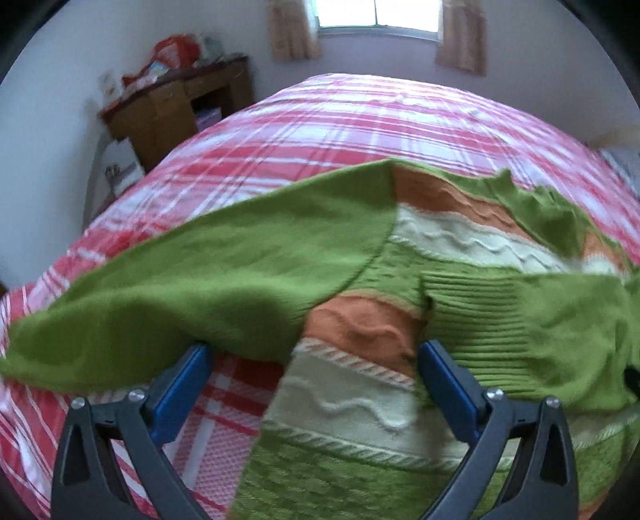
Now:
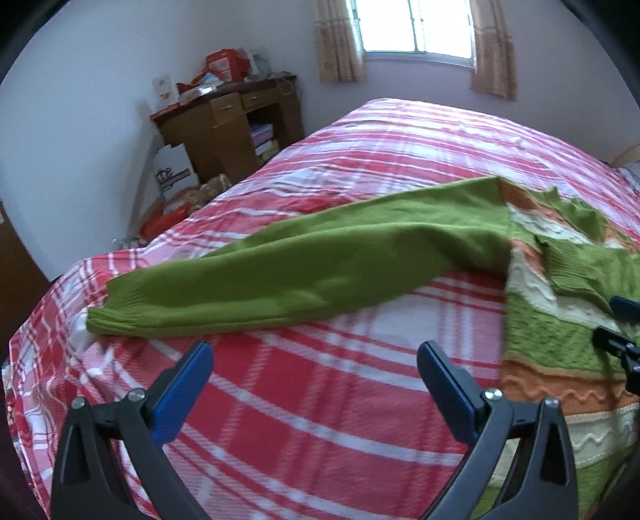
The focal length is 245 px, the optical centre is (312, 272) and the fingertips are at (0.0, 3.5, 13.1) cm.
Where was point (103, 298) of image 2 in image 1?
[8, 340]
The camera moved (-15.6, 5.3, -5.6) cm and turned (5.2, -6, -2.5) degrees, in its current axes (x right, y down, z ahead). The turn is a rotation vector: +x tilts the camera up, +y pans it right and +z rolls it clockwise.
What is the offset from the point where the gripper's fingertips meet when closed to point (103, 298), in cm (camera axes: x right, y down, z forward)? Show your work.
Same point in image 1: (8, 340)
Lens distortion: too large to triangulate
Depth by eye ≈ 19.3 cm
Right of the camera ≈ -22.9 cm
Down from the camera ≈ 2.8 cm
From the fingertips = (right, down, depth) - fingertips = (-22.9, 2.8, 19.3) - (0.0, 3.5, 13.1) = (-22.9, -0.7, 6.2) cm
Between the fingers? no
